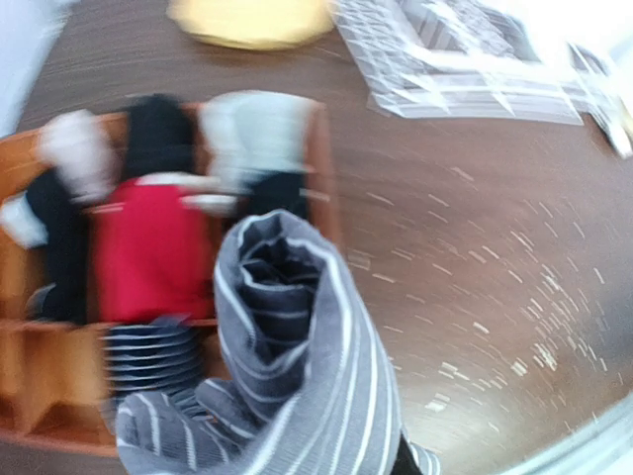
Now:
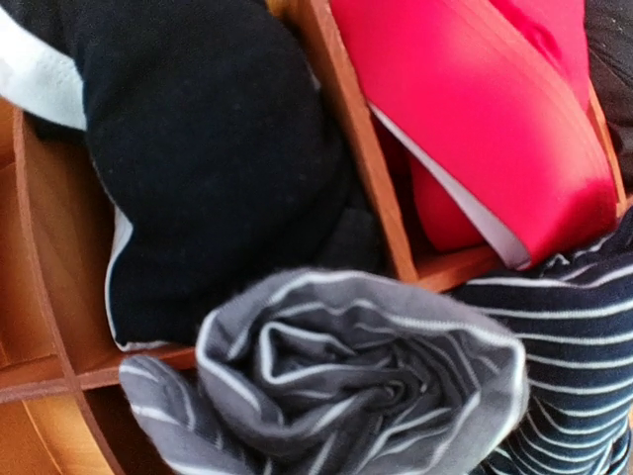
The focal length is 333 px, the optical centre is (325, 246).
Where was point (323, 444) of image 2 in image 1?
moved
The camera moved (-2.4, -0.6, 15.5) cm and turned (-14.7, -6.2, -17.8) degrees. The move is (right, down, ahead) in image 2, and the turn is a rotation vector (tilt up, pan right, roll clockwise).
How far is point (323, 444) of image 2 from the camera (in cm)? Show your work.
Same point in image 1: it moved, so can't triangulate
Depth ≈ 6.2 cm
